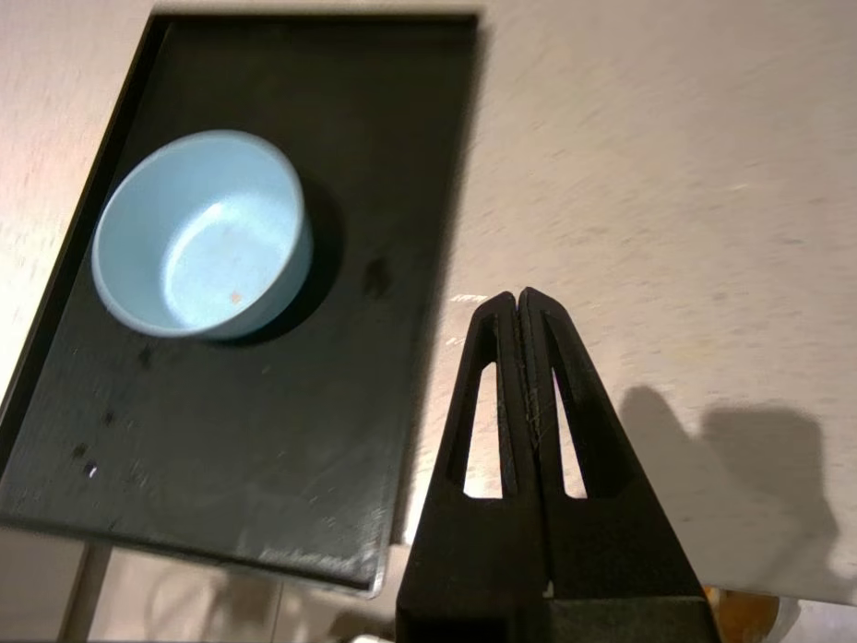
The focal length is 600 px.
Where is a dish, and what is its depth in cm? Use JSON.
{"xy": [201, 236], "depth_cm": 37.8}
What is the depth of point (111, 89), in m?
0.452
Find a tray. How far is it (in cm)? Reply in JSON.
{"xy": [246, 434], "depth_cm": 33.2}
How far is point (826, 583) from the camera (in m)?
0.278
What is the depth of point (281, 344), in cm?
34.9
